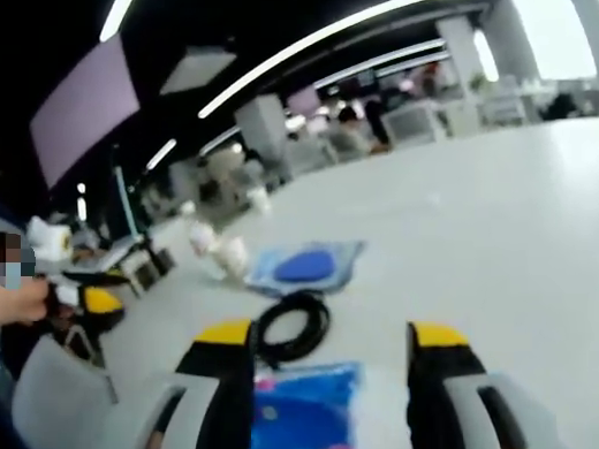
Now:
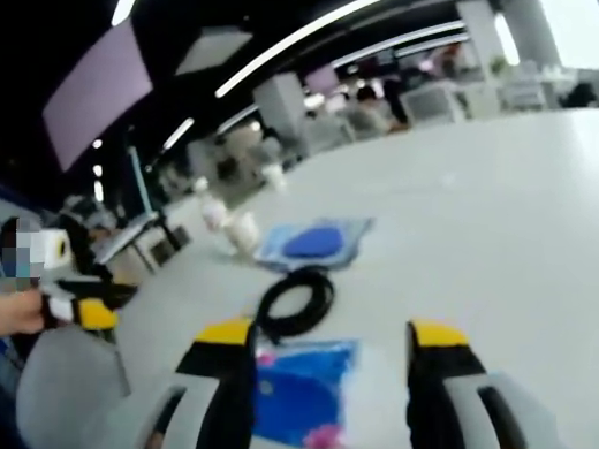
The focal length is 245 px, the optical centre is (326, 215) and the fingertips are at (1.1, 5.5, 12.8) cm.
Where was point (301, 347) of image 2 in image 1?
[301, 371]
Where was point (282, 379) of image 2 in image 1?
[285, 403]
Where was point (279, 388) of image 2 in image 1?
[283, 413]
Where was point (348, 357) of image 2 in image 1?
[352, 379]
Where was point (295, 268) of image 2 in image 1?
[288, 293]
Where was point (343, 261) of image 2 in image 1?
[337, 285]
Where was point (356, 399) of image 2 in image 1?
[363, 419]
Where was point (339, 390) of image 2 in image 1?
[347, 412]
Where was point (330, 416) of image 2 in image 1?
[339, 437]
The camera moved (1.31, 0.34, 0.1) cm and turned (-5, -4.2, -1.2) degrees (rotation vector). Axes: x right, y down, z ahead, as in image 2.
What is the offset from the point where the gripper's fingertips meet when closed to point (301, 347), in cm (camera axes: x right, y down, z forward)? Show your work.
In image 1: (301, 371)
Lens distortion: too large to triangulate
Estimated depth ≈ 22.2 cm
Right of the camera ≈ -2.6 cm
Down from the camera ≈ 13.3 cm
Offset = (right, down, depth) - fingertips = (-2.6, 13.3, 22.2) - (1.1, 5.5, 12.8) = (-3.7, 7.8, 9.4) cm
Would closing now pinch that exact spot? no
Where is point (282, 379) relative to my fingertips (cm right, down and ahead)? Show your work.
In image 1: (285, 403)
Lens distortion: too large to triangulate
Estimated depth ≈ 17.1 cm
Right of the camera ≈ -3.7 cm
Down from the camera ≈ 13.8 cm
Offset = (right, down, depth) - fingertips = (-3.7, 13.8, 17.1) - (1.1, 5.5, 12.8) = (-4.8, 8.3, 4.3) cm
Would closing now pinch that exact spot? no
